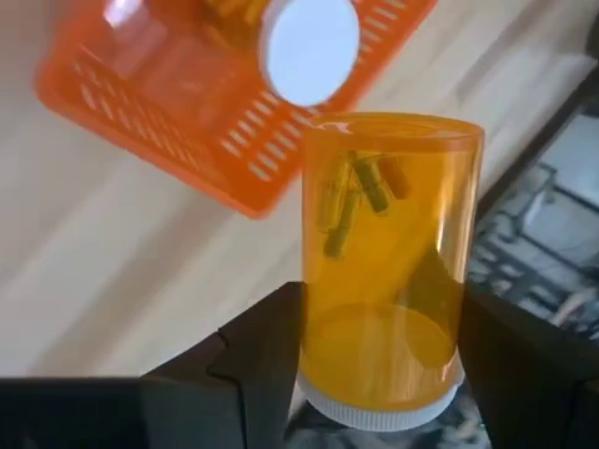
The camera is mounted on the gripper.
Of the spot at pixel (240,347) and the spot at pixel (124,31), is the latter farther from the camera?
Options: No | Yes
Yes
Of the spot at pixel (95,175) and the spot at pixel (350,231), is the latter farther from the camera?
Options: Yes | No
No
Of the spot at pixel (363,304) and the spot at pixel (577,41), is the latter farther from the camera?
Options: Yes | No
Yes
In this image, is the spot at pixel (187,317) over 6.8 inches away from the camera?
Options: Yes | No
Yes
